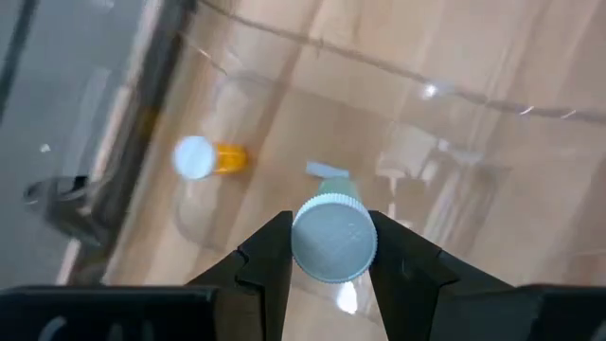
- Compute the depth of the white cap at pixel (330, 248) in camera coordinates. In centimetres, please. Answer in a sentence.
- The camera is separated from the white cap at pixel (330, 248) by 8.7 centimetres.
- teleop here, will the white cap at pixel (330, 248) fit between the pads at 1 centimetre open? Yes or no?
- no
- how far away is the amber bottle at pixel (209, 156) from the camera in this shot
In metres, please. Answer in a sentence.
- From the lens, the amber bottle at pixel (209, 156) is about 0.180 metres away.
